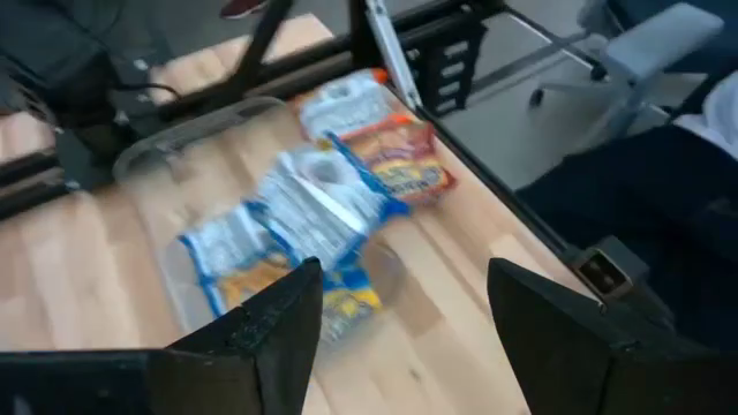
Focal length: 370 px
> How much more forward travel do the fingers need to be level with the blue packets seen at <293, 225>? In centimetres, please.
20.9 centimetres
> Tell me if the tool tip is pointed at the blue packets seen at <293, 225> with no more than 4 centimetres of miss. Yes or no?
no
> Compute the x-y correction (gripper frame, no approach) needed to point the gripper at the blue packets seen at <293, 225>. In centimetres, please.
8.1 centimetres to the left, 6.9 centimetres down
